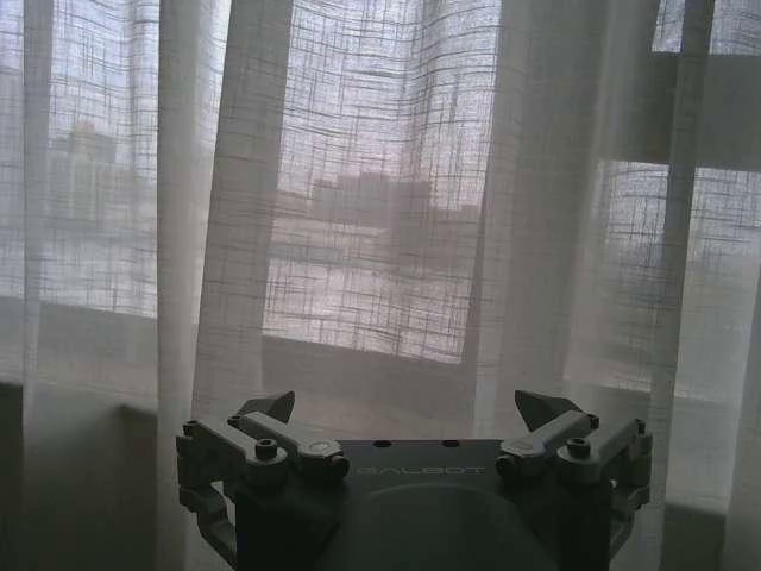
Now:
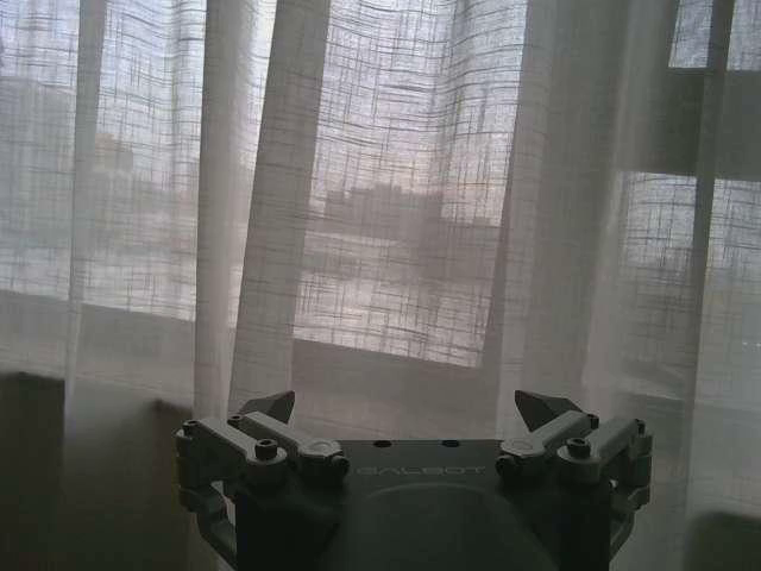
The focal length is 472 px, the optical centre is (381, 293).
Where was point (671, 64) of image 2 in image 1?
[655, 48]
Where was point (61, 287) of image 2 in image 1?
[16, 287]
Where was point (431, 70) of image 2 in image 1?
[401, 55]
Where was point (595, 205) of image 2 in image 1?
[574, 197]
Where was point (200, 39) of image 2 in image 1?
[156, 22]
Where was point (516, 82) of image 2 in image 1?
[490, 67]
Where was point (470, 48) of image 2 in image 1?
[441, 30]
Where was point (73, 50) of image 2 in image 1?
[20, 33]
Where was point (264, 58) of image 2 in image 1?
[225, 42]
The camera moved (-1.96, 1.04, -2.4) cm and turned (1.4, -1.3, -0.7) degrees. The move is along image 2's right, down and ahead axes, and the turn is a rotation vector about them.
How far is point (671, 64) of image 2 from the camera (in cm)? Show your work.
Same point in image 1: (655, 48)
Lens distortion: small
Corrected for the turn = (655, 48) rotated by (-1.4, 1.3, 0.7) degrees = (669, 63)
Shift in x = 669 - 671 = -2 px, too small to triangulate
Estimated depth ≈ 45.7 cm
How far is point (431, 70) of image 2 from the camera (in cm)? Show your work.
Same point in image 1: (401, 55)
Lens distortion: small
Corrected for the turn = (401, 55) rotated by (-1.4, 1.3, 0.7) degrees = (414, 69)
Shift in x = 414 - 431 = -17 px
Pixels from centre = 414 - 381 = 33 px
Depth = (focal length × move right - pixels from centre × move ahead) / shift = (472 × (-1.96) - 33 × (-2.4)) / (-17) = (-925.12 - (-79.2)) / (-17) = -845.92 / (-17) = 49.8 cm
